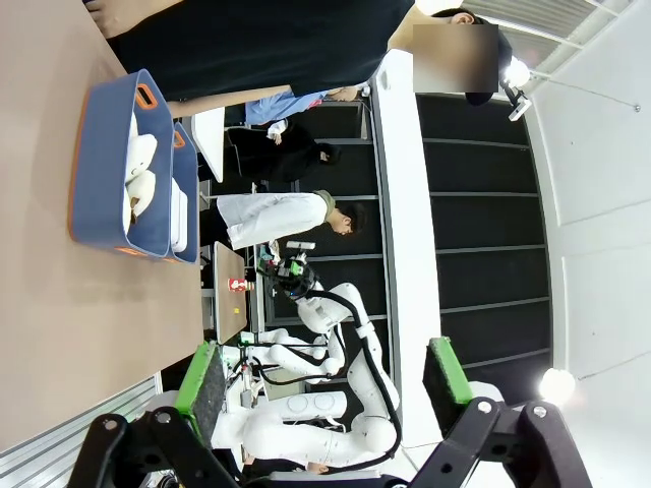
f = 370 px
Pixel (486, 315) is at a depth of 405.6 cm.
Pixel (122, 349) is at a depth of 56.5 cm.
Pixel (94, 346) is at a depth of 46.6 cm.
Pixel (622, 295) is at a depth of 259.6 cm.
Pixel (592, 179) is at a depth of 301.0 cm.
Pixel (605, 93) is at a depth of 260.5 cm.
